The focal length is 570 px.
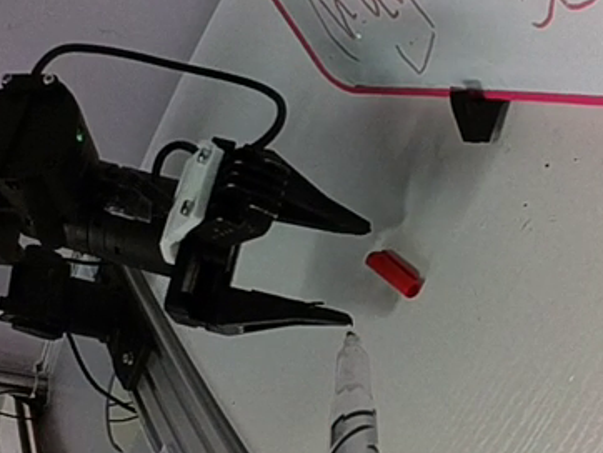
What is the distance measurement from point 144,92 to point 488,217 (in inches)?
21.45

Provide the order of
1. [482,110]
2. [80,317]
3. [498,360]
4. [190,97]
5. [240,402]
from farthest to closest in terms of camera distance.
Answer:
1. [190,97]
2. [80,317]
3. [240,402]
4. [482,110]
5. [498,360]

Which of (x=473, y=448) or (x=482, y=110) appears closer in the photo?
(x=473, y=448)

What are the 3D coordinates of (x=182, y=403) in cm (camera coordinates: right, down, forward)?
(-10.8, 15.8, 49.2)

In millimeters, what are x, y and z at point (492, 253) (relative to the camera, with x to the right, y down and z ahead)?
(104, 16, 300)

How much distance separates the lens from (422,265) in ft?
1.105

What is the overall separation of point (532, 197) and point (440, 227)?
0.205ft

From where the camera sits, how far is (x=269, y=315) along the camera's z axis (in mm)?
303

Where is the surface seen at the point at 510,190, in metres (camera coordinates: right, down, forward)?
(0.115, -0.019, 0.301)

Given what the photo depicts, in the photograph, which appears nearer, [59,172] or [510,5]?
[510,5]

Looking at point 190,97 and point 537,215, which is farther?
point 190,97

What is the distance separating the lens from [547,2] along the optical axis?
0.728 feet

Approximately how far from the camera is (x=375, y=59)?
0.351 meters

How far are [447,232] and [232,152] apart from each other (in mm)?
148

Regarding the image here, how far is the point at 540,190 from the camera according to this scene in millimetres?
286

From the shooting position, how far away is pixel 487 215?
0.309 m

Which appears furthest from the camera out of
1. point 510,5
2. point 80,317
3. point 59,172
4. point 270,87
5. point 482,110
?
point 80,317

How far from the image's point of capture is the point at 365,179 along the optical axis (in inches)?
15.60

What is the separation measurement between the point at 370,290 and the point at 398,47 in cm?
15.3

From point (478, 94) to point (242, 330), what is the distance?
0.611 ft

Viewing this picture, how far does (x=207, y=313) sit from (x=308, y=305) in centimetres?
5.6

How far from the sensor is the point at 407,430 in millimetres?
313

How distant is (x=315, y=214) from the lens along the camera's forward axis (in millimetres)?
333
